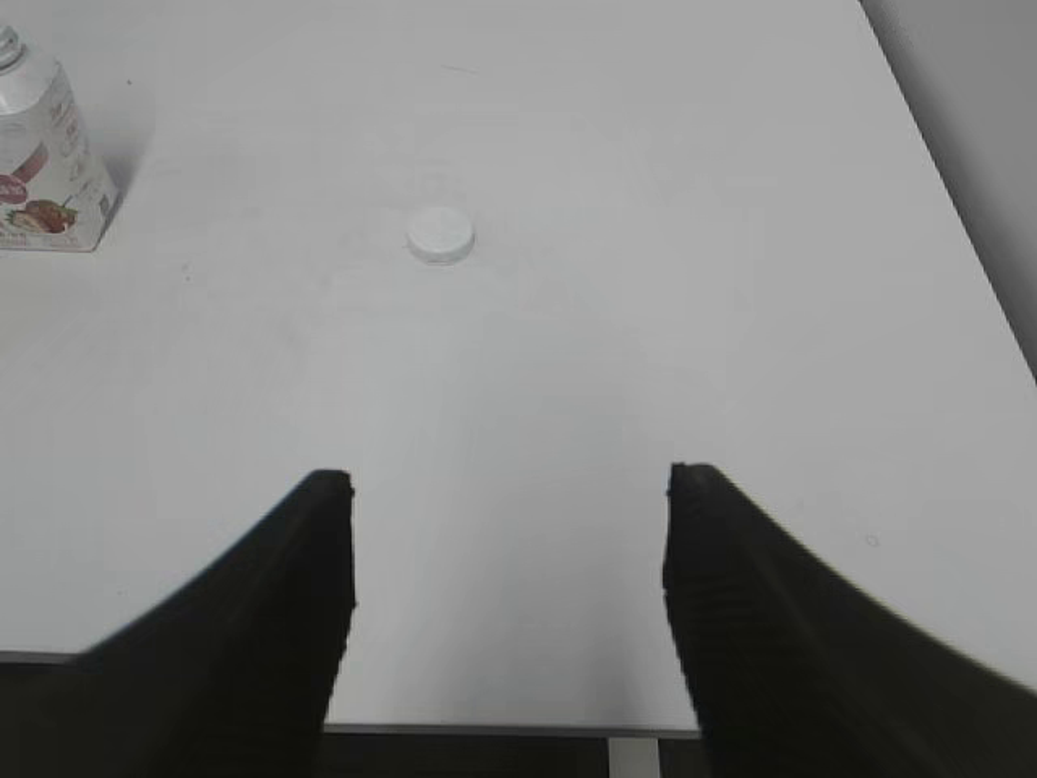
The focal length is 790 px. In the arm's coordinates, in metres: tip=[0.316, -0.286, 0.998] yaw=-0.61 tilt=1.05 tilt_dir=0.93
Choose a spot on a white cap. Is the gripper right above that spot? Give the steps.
White cap: at (441, 234)
Spot straight below the gripper: (471, 773)
Gap right in the image ≈ -0.024 m
Gap up in the image ≈ 0.292 m
Image right, in the arm's axes = (cos(yaw), sin(yaw)) = (cos(-0.61), sin(-0.61)) = (0.820, -0.573)
Image up, in the arm's axes = (-sin(yaw), cos(yaw)) = (0.573, 0.820)
Move = gap right × image right + gap up × image up = -0.024 × (0.820, -0.573) + 0.292 × (0.573, 0.820) = (0.148, 0.253) m
Target = tip + move = (0.316, -0.286) + (0.148, 0.253) = (0.464, -0.033) m
Length of the move = √(0.148² + 0.253²) = 0.293 m
Lined up (within 0.02 m)? 0.293 ≥ 0.02, so no
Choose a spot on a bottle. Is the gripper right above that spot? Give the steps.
Bottle: at (59, 195)
Spot straight below the gripper: (471, 773)
Gap right in the image ≈ -0.229 m
Gap up in the image ≈ 0.279 m
Image right, in the arm's axes = (cos(yaw), sin(yaw)) = (cos(-0.61), sin(-0.61)) = (0.820, -0.573)
Image up, in the arm's axes = (-sin(yaw), cos(yaw)) = (0.573, 0.820)
Move = gap right × image right + gap up × image up = -0.229 × (0.820, -0.573) + 0.279 × (0.573, 0.820) = (-0.028, 0.360) m
Target = tip + move = (0.316, -0.286) + (-0.028, 0.360) = (0.288, 0.074) m
Length of the move = √((-0.028)² + 0.360²) = 0.361 m
Lined up (within 0.02 m)? 0.361 ≥ 0.02, so no
